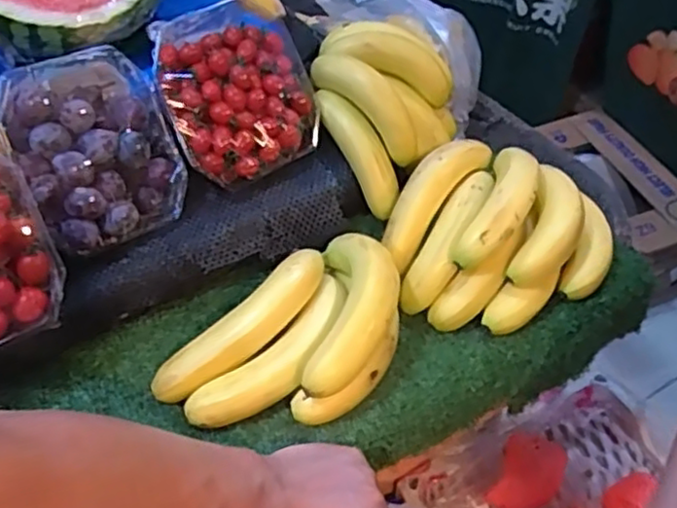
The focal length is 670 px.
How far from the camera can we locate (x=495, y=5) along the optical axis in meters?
1.958

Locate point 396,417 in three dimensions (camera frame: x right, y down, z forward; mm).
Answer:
(46, 130, 535)

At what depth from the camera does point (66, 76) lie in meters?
0.551

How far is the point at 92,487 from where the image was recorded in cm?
32.2

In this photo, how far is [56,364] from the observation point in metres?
0.571

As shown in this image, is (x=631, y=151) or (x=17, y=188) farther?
(x=631, y=151)

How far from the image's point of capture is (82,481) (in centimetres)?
31.7

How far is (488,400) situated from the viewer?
0.564m

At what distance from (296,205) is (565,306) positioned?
260 millimetres

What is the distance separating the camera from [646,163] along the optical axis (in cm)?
173.6

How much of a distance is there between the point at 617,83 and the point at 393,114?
143.0 cm

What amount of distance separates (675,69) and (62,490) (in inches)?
64.37

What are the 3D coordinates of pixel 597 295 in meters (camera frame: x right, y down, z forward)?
(0.234, 0.037, 0.608)

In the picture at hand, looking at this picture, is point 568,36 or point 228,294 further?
point 568,36

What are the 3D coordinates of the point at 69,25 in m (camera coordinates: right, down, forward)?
(-0.226, -0.192, 0.565)

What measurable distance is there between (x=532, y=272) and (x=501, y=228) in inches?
1.94

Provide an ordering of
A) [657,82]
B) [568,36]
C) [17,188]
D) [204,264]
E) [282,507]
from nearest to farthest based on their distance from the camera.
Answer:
[282,507]
[17,188]
[204,264]
[657,82]
[568,36]

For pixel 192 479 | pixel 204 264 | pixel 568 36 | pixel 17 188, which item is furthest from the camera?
pixel 568 36

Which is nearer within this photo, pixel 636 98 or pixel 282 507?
pixel 282 507

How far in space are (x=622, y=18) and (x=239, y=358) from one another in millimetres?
1492

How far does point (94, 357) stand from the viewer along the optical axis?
57.6 centimetres

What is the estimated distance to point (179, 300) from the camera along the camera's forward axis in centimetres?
60.7

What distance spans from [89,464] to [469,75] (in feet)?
2.051
